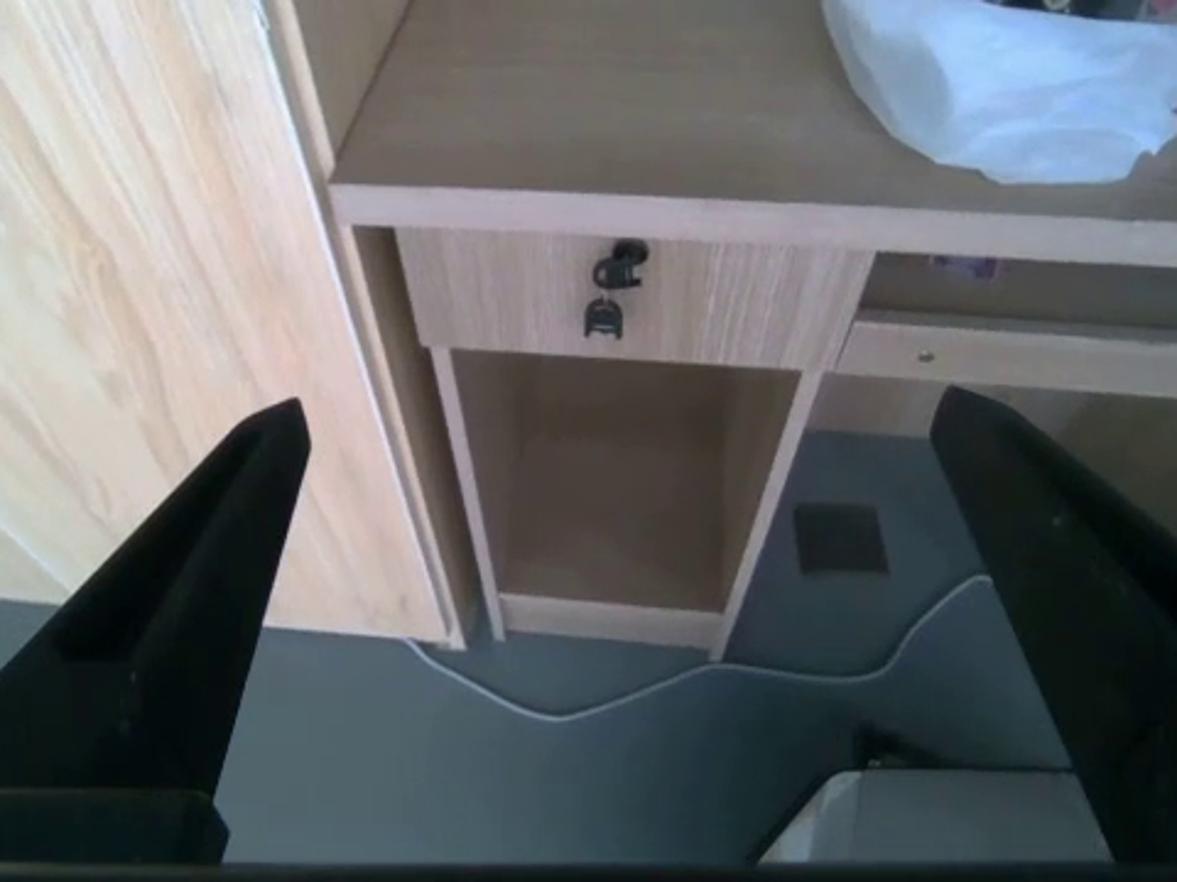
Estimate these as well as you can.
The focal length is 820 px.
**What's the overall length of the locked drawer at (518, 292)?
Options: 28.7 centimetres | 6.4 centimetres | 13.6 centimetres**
28.7 centimetres

